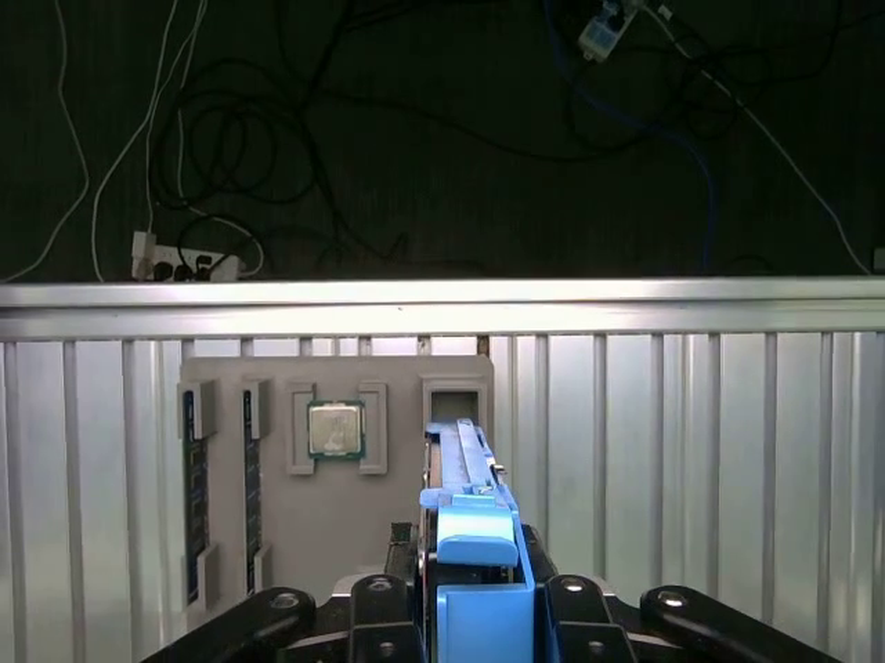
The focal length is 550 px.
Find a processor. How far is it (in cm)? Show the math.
Pixel: (335, 430)
Edge pixels: (307, 429), (364, 429)
Apparent size = 364 - 307 = 57 px
Physical size ≈ 3.7 cm
Distance = focal length × physical size / apparent size = 550 × 3.7 / 57 = 35.7 cm
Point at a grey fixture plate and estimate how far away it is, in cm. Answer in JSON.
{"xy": [401, 380], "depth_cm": 36.3}
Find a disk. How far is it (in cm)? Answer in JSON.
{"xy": [466, 463], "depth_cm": 18.3}
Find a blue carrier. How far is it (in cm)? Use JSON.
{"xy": [477, 546], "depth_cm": 12.4}
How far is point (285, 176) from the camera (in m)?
1.195
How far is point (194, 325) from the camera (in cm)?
36.8
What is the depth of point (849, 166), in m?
1.230
